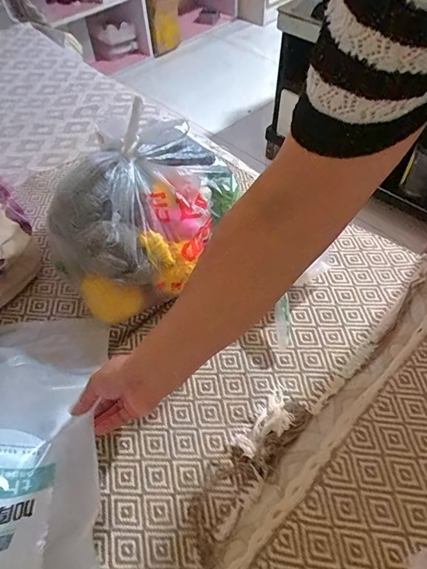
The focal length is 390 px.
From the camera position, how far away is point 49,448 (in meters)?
0.430

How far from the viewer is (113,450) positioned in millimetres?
445

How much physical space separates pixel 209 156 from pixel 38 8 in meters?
1.368

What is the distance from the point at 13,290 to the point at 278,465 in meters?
0.415

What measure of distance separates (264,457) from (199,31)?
213.5cm

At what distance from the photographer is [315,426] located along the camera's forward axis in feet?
1.488

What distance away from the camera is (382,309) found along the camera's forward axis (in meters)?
0.534

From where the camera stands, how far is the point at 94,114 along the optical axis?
33.87 inches

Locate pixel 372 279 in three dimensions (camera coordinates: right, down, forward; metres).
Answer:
(0.228, -0.007, 0.565)

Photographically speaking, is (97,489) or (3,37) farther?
(3,37)

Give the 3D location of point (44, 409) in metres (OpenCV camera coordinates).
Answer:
(-0.198, 0.146, 0.459)

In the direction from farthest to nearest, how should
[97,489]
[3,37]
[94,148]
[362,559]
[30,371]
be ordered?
[3,37] → [94,148] → [30,371] → [97,489] → [362,559]

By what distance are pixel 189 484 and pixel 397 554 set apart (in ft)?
0.696

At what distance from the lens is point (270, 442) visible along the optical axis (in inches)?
17.05

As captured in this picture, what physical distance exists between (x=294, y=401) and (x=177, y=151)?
358mm

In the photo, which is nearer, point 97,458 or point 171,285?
point 97,458

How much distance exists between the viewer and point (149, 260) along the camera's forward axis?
1.531 ft

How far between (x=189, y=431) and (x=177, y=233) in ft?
0.793

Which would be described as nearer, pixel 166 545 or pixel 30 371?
pixel 166 545

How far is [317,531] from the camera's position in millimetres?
391

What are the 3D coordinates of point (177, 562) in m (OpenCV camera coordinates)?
(-0.035, 0.271, 0.382)

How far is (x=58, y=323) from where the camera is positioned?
0.532 meters

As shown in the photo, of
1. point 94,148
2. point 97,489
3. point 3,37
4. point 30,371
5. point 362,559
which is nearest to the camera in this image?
point 362,559
